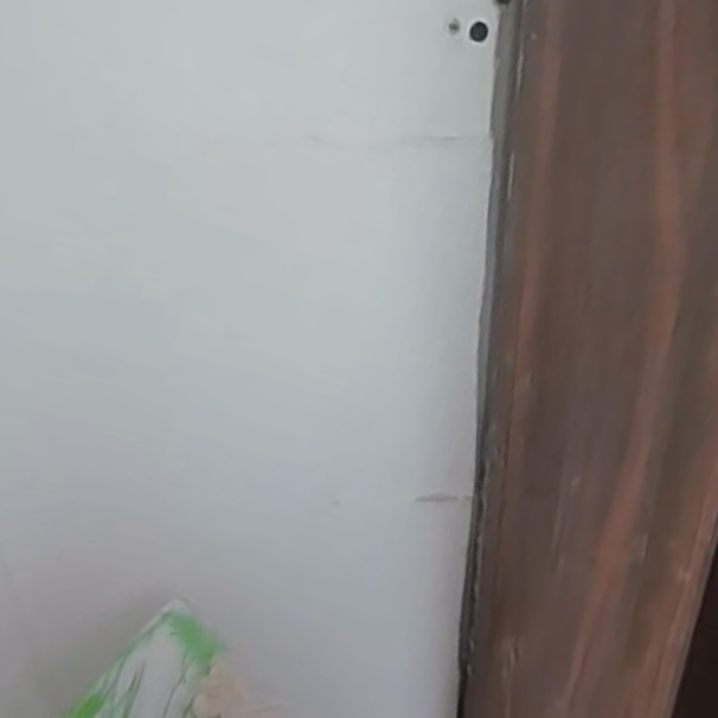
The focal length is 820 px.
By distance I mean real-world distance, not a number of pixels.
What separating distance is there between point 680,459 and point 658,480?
0.018 meters

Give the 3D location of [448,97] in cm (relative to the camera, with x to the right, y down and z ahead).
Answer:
(4.0, -11.6, 37.9)

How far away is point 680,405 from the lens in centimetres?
45.0

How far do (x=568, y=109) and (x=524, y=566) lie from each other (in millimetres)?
242

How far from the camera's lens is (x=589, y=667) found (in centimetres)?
52.2

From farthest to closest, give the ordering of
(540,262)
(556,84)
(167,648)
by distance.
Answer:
(167,648) → (540,262) → (556,84)

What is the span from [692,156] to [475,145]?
10.0cm

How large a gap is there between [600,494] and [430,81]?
235mm

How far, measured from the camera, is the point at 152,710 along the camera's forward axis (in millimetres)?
412

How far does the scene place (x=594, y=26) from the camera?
0.338 m

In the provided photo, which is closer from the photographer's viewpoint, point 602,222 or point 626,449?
point 602,222

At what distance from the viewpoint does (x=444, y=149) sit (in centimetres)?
38.9

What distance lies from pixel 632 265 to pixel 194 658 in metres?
0.302

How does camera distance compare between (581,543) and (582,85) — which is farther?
(581,543)

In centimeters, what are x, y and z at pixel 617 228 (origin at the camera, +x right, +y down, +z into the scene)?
(12.0, -6.0, 38.4)

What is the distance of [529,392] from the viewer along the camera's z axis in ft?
1.328

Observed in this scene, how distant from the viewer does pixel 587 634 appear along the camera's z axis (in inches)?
19.84

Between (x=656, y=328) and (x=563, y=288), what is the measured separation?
6.7 centimetres

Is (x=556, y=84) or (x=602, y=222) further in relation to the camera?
(x=602, y=222)

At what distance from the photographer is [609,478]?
0.448 m

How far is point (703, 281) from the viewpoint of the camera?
0.419 m

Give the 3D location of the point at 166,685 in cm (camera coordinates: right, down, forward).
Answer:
(-10.1, 17.1, 42.2)

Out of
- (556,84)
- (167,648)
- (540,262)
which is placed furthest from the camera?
(167,648)
